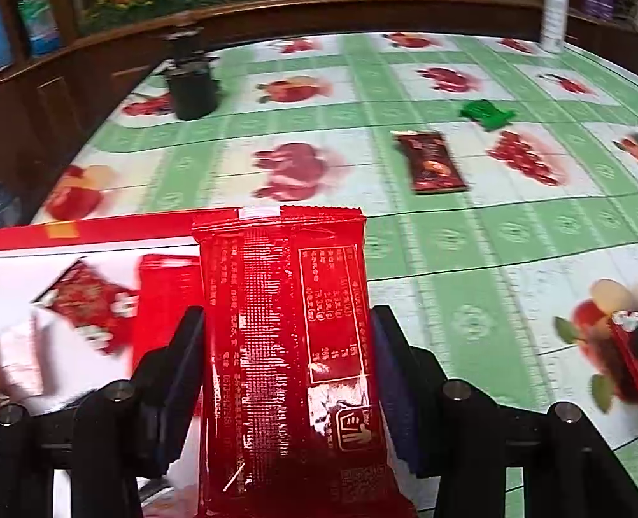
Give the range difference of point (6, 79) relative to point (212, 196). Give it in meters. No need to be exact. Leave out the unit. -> 0.64
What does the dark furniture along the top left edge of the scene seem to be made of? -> Brown wood
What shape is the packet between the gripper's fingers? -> It is a tall rectangle.
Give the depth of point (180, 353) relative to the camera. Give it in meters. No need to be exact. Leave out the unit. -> 0.09
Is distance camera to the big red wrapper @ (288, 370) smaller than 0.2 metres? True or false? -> true
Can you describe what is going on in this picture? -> A black gripper is around a shiny packet with printed writing, above a table with a fruit-patterned covering and a few small wrapped items on it.
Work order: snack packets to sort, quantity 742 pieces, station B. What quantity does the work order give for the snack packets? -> 742 pieces
